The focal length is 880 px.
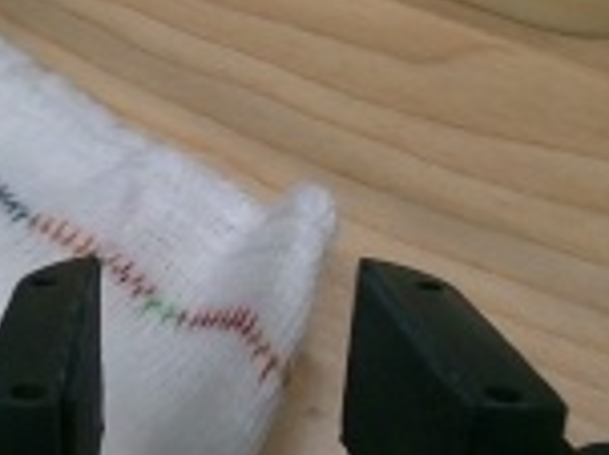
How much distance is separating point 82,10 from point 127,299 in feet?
0.290

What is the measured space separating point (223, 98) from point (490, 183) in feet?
0.173

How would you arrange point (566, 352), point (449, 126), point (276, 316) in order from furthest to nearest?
point (449, 126)
point (566, 352)
point (276, 316)

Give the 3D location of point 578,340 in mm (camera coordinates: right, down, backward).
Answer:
(41, 18, -142)

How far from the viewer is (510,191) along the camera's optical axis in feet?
0.527

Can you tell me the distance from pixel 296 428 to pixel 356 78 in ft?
0.271

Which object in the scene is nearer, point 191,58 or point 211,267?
point 211,267

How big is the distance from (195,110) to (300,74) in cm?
2.2

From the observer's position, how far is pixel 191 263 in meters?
0.137

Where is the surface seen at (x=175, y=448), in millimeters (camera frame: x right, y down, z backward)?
(-16, 28, -107)

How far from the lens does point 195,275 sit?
135 mm

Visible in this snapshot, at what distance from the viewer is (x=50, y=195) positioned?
151 millimetres

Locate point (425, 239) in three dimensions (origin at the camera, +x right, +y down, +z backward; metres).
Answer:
(0.020, 0.002, -0.154)

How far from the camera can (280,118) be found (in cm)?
17.2

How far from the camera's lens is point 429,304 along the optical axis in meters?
0.093

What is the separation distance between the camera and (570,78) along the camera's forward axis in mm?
180

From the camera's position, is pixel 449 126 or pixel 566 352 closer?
pixel 566 352

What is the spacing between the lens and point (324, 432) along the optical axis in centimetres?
12.1

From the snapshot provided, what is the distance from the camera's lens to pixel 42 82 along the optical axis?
0.564ft

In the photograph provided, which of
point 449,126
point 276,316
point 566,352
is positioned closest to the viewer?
point 276,316

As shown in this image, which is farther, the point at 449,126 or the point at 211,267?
the point at 449,126

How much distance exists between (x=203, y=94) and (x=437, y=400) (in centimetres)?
11.0
